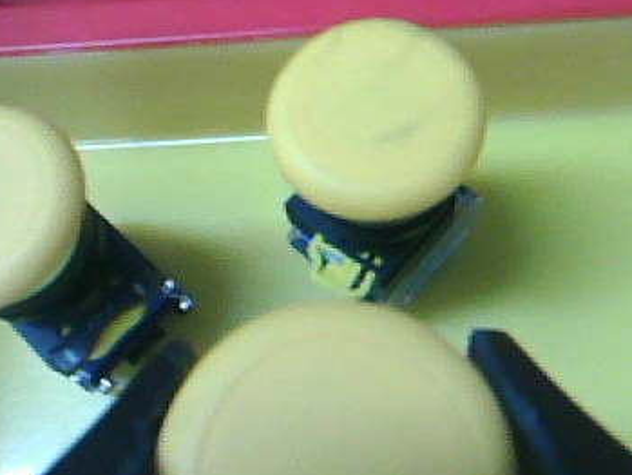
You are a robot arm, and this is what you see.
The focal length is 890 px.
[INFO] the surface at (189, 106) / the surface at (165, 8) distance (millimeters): 26
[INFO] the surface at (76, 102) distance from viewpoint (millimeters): 226
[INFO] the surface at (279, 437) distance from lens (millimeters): 87
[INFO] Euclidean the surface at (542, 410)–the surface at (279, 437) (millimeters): 27
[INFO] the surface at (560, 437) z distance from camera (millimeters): 88
